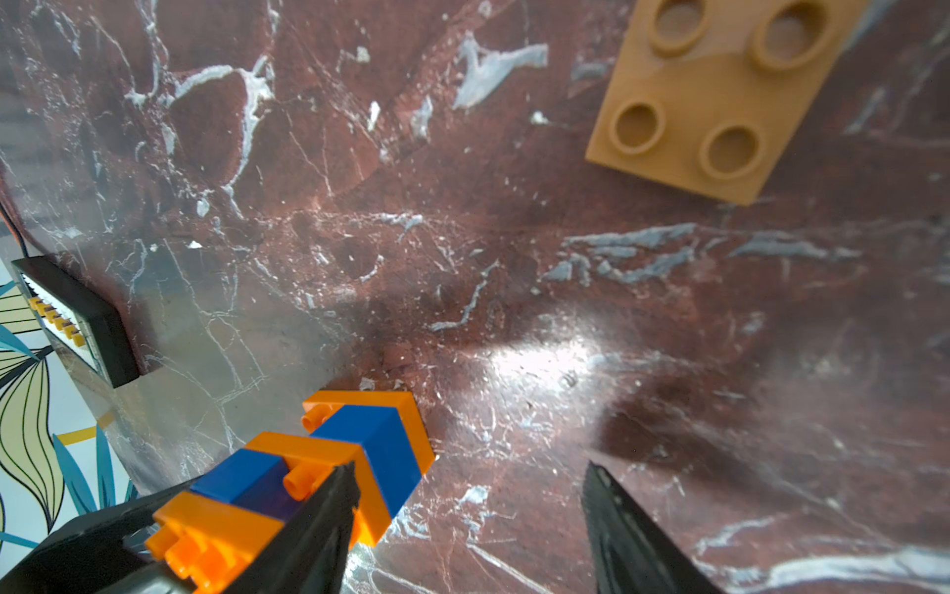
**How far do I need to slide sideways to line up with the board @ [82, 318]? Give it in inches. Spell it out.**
Left twelve inches.

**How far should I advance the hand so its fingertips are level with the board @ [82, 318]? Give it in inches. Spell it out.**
Six inches.

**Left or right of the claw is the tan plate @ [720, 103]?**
Right.

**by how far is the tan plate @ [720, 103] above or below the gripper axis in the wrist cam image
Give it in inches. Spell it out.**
Up four inches.

